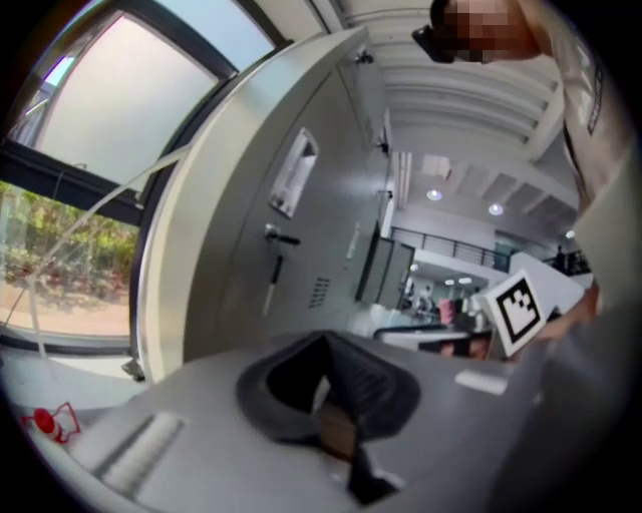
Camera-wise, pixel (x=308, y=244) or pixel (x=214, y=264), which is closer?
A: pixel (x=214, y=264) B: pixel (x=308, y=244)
A
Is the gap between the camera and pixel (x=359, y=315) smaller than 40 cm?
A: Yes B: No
B
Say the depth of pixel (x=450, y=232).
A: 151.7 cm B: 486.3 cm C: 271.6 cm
B
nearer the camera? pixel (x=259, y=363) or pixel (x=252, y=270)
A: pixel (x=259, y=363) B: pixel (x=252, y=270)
A
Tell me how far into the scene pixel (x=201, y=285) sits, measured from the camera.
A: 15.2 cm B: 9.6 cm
B
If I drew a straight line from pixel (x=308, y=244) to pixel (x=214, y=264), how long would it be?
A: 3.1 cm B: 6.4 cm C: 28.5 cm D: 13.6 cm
D
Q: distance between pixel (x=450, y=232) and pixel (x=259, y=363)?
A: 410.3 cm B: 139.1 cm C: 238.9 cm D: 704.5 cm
D
